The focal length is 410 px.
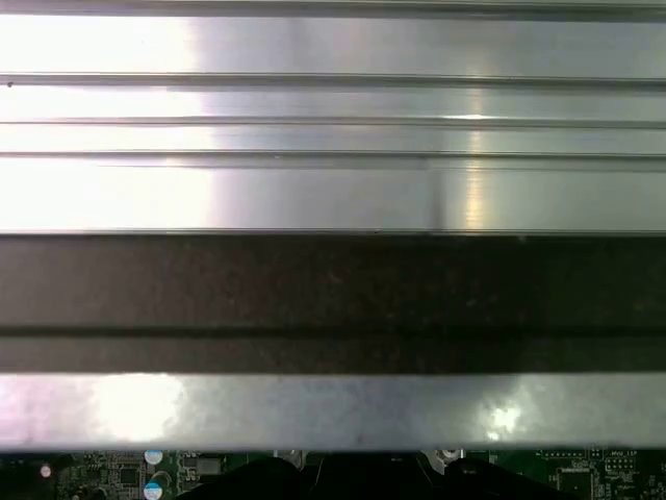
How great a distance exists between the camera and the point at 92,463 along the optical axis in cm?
17.9

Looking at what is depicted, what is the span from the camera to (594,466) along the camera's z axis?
183 millimetres

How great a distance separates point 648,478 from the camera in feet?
0.601

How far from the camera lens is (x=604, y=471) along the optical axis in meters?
0.183

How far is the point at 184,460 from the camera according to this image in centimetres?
17.8

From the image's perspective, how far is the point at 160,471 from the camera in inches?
6.97

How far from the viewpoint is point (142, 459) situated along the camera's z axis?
0.587 ft
